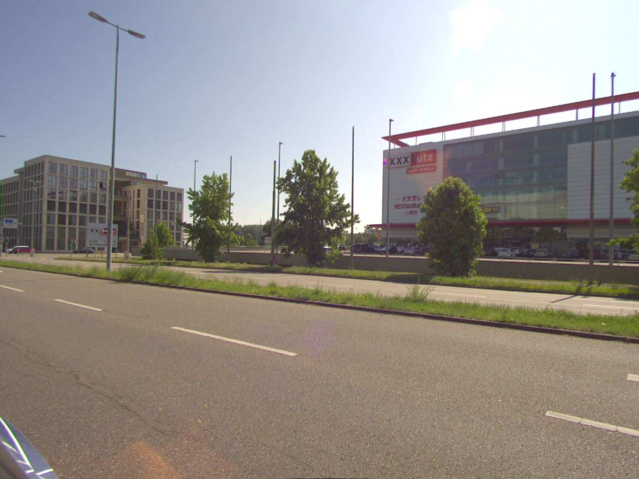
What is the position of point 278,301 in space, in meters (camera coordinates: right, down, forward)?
(-1.08, 1.57, 10.46)

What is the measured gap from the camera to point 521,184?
78238 mm

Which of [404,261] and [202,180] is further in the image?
[202,180]

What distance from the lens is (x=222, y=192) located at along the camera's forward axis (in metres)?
46.2

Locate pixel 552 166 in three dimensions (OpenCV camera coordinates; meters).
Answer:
(44.52, -13.51, 74.84)

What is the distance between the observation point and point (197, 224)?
4683cm

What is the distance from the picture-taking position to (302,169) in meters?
35.8

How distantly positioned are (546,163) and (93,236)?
8522 cm

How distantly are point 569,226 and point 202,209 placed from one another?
65.2 m

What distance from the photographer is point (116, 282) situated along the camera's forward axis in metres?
16.5

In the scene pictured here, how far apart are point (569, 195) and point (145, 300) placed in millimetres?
80641

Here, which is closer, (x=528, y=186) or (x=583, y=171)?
(x=583, y=171)

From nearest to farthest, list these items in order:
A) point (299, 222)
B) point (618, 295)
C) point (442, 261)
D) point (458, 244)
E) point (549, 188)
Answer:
point (618, 295) → point (458, 244) → point (442, 261) → point (299, 222) → point (549, 188)

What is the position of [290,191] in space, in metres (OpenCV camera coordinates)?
(-2.53, -4.14, 35.58)

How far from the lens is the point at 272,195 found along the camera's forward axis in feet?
123

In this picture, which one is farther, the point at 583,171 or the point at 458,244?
the point at 583,171

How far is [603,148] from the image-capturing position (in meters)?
69.5

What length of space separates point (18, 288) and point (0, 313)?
20.4 ft

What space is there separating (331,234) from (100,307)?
26.4 metres

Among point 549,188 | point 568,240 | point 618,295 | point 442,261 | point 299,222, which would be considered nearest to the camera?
point 618,295

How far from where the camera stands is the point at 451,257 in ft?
87.9

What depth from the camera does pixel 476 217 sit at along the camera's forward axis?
27019mm

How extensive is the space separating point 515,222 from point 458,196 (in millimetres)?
54346
